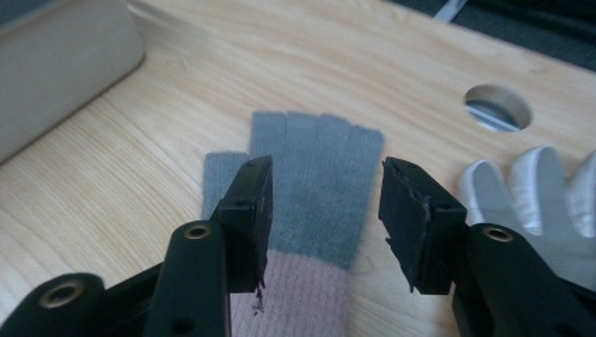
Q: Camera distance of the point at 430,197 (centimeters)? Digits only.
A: 7.6
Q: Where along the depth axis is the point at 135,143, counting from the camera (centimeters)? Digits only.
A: 21.6
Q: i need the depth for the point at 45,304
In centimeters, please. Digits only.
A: 5.2
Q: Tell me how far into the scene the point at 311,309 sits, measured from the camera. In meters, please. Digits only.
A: 0.145
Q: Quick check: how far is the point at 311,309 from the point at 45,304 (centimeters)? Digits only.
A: 11.4
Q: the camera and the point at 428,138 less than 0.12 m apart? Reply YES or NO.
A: NO
